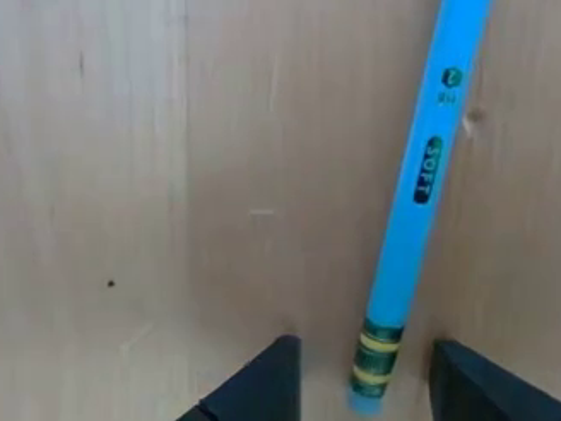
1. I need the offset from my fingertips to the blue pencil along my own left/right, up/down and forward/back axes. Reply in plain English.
Reaching the blue pencil means the fingers travel 0.7cm to the right, 4.2cm up and 1.2cm back.
